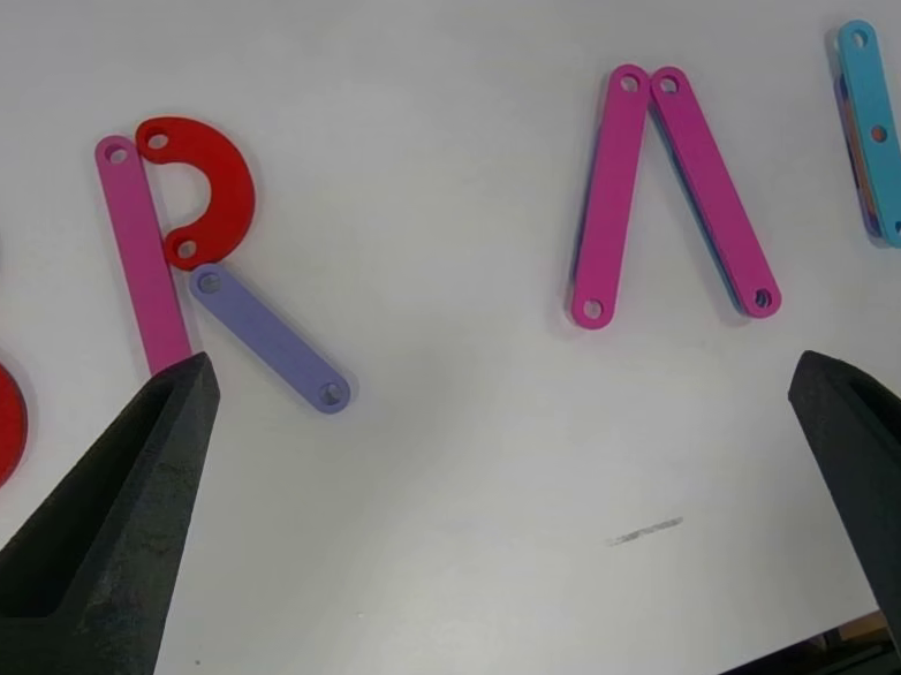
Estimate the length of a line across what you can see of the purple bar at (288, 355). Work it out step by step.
Real span ≈ 8.9 cm
Edges: (197, 270), (344, 407)
Span in pixels = √((344 - 197)² + (407 - 270)²) = 201 px
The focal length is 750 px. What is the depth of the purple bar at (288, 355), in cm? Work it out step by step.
Depth = focal length · real span / span in pixels = 750 · 8.9 / 201 = 33.2 cm
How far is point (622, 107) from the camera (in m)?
0.354
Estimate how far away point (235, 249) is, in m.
0.333
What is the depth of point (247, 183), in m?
0.332
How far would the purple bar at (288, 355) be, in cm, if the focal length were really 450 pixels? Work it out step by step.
Depth = focal length · real span / span in pixels = 450 · 8.9 / 201 = 19.9 cm
